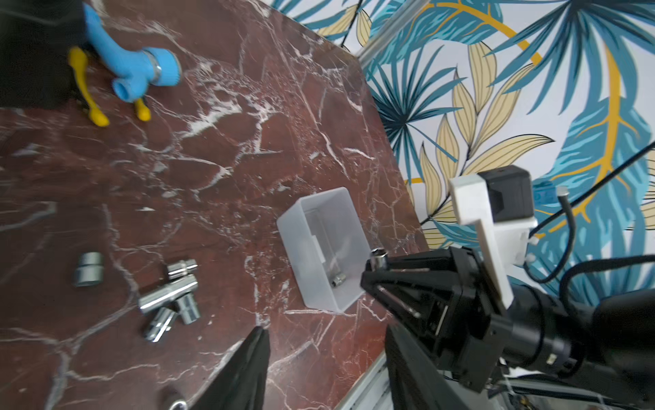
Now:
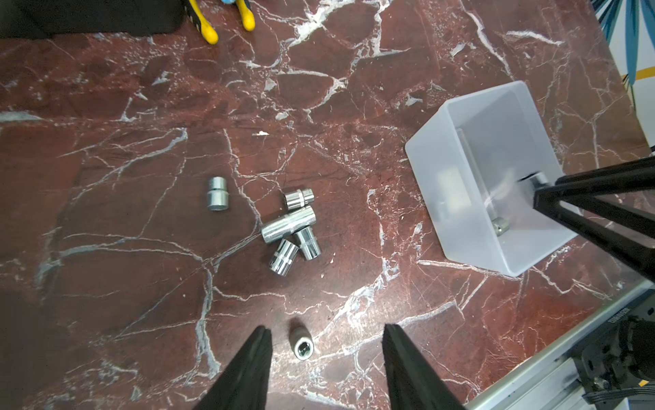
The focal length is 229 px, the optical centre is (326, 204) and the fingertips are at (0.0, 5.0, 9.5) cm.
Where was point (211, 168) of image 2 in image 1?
[82, 243]
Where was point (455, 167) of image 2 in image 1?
[308, 239]
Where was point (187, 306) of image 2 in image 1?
[25, 403]
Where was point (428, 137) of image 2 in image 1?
[290, 218]
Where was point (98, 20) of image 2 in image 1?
out of view
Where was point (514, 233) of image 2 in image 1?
[351, 281]
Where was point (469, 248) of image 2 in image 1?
[318, 296]
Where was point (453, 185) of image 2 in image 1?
[308, 251]
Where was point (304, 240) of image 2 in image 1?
[184, 306]
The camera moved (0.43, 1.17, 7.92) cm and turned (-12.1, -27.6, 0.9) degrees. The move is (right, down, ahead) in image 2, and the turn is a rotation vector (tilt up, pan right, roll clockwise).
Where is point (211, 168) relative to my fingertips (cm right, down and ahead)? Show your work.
In image 1: (82, 243)
Lens distortion: small
Without the rotation = (82, 243) rotated by (12.1, 27.6, -0.9) degrees = (248, 192)
Shift in x = 248 - 211 = 37 px
Pixels from centre = 248 - 326 = -78 px
Depth = (focal length * move right - pixels from centre * move ahead) / shift = (229 * 0.43 - (-78) * 7.92) / 37 = (98.47 - (-617.76)) / 37 = 716.23 / 37 = 19.4 cm
Right of the camera: about -9.7 cm
Down from the camera: about -2.8 cm
Offset = (right, down, depth) - fingertips = (-9.7, -2.8, 19.4) - (0.0, 5.0, 9.5) = (-9.7, -7.8, 9.9) cm
Would closing now pinch that exact spot? no
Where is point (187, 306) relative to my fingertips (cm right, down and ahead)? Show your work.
In image 1: (25, 403)
Lens distortion: small
Without the rotation = (25, 403) rotated by (12.1, 27.6, -0.9) degrees = (235, 287)
Shift in x = 235 - 187 = 48 px
Pixels from centre = 235 - 326 = -91 px
Depth = (focal length * move right - pixels from centre * move ahead) / shift = (229 * 0.43 - (-91) * 7.92) / 48 = (98.47 - (-720.72)) / 48 = 819.19 / 48 = 17.1 cm
Right of the camera: about -10.4 cm
Down from the camera: about 7.2 cm
Offset = (right, down, depth) - fingertips = (-10.4, 7.2, 17.1) - (0.0, 5.0, 9.5) = (-10.4, 2.2, 7.6) cm
Would closing now pinch that exact spot? no
